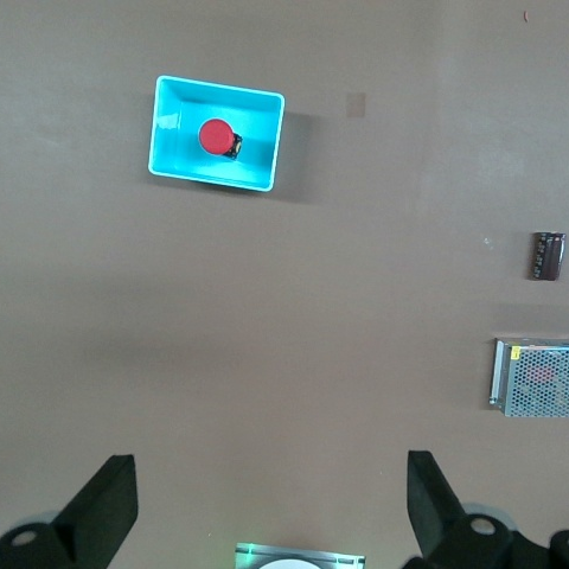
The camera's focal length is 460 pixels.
For the red button, the width is 0.040 meters.
